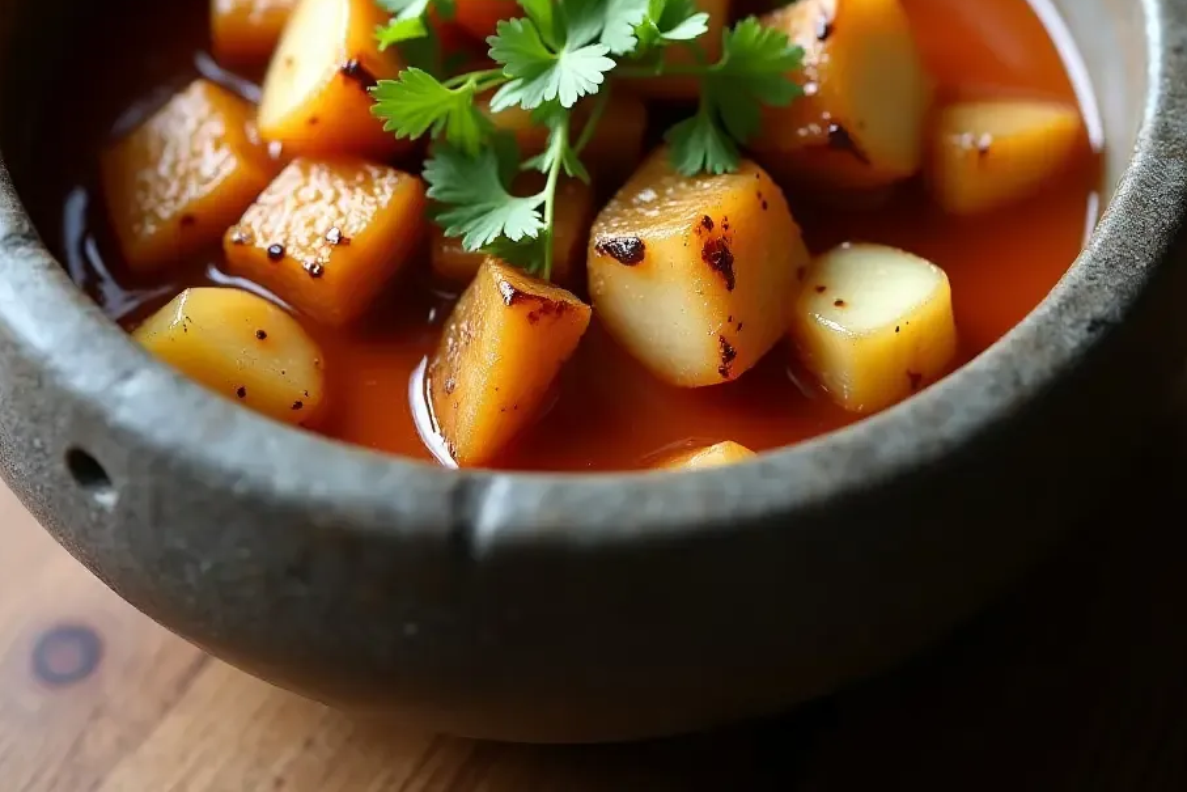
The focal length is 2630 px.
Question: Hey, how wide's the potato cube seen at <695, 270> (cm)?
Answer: 2.6

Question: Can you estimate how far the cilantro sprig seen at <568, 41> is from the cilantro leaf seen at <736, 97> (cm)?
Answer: 2.3

